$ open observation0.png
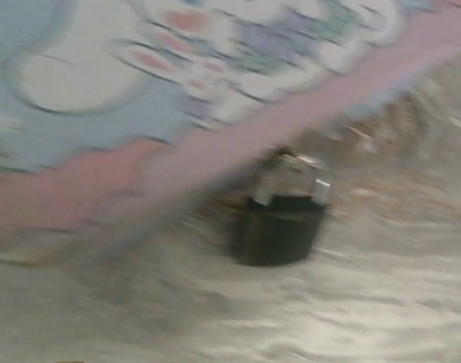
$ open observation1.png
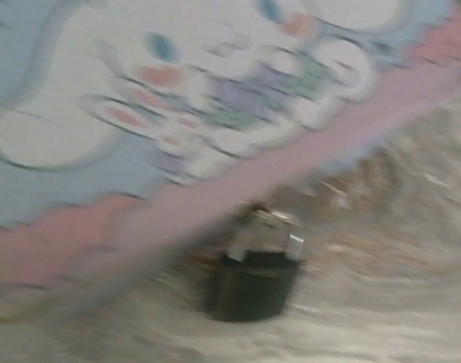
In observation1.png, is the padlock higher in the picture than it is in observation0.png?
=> no
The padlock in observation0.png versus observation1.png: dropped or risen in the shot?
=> risen
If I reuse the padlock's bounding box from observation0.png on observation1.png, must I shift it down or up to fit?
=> down
